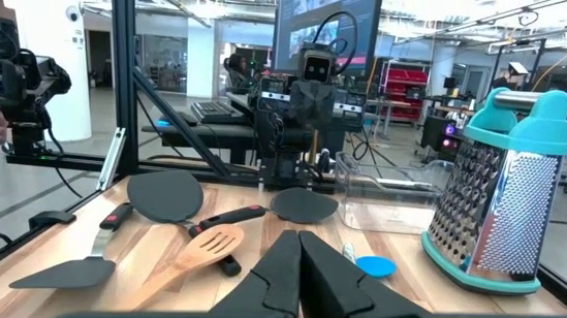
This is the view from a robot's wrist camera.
Suppose a laser rangefinder on the camera measures both. Which reflection returns later, the grater or the monitor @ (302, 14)? -> the monitor
To slide the monitor until it touches the grater, which way, left or right, must the monitor be pushed as seen in the image? -> right
Suppose the frame gets spun around a half turn. Would the monitor then be to the left or right of the grater? -> right
A scan reads the image's pixels row by row starting from the bottom. Which does it reach first, the monitor or the grater? -> the grater
